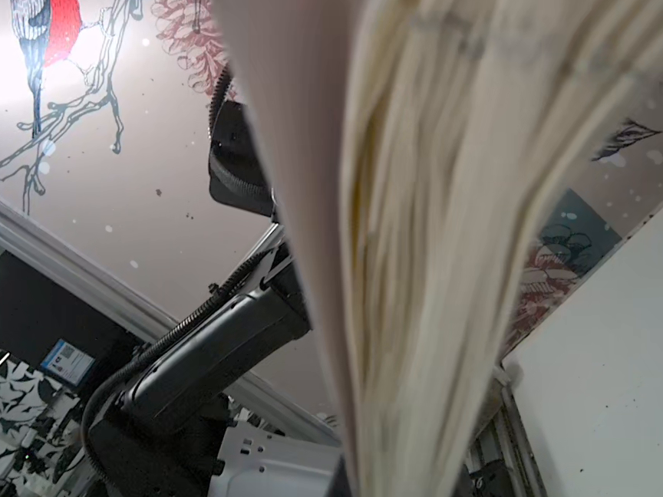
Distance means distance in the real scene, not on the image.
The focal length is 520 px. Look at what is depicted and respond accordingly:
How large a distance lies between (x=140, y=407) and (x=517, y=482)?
1.414 feet

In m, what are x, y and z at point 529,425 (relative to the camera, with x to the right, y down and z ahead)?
(0.253, 0.205, 0.664)

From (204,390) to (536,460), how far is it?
1.324ft

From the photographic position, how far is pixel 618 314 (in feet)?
2.061

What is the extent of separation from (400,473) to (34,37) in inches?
31.02

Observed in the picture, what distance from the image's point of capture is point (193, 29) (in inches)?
26.69

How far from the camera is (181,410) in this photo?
471 millimetres

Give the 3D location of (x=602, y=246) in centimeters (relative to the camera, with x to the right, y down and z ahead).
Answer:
(41.8, -0.2, 76.1)

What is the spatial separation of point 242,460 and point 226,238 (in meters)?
0.354

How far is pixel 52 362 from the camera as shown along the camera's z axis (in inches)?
37.90

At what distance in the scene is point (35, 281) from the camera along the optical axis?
943 millimetres

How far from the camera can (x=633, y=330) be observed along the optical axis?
60.0 cm

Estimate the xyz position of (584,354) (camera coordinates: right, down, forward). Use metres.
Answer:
(0.321, 0.124, 0.646)

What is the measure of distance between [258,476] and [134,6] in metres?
0.543

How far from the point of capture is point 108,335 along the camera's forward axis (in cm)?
99.7

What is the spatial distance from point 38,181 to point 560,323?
758 millimetres

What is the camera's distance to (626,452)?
0.534 meters

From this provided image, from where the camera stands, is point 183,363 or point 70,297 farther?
point 70,297

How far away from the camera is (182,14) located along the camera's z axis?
26.38 inches
